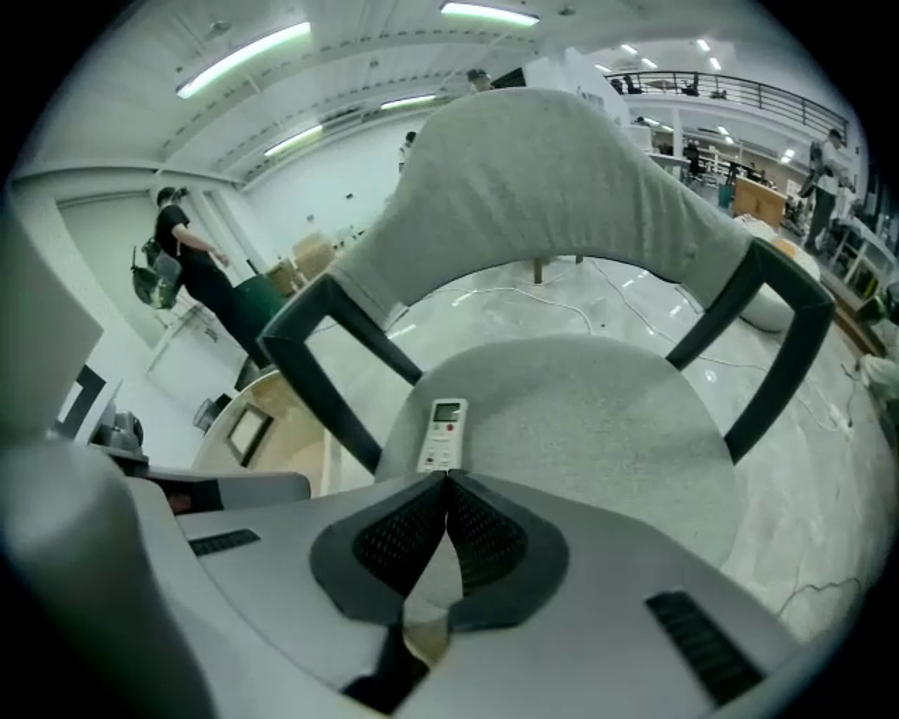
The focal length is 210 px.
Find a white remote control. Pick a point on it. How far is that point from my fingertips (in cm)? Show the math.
Where the fingertips would meet: at (437, 467), depth ≈ 10.7 cm
White remote control: at (443, 436), depth ≈ 22.6 cm
Ahead = object depth - fingertip depth = 22.6 - 10.7 = 11.9 cm
Right of the fingertips ≈ -0.1 cm
Down from the fingertips ≈ 2.2 cm
Distance = sqrt(ahead^2 + right^2 + down^2) = sqrt(11.9^2 + (-0.1)^2 + 2.2^2) = 12.1 cm
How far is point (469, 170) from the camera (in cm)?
23.9
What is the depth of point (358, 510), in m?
0.064
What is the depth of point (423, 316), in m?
1.268
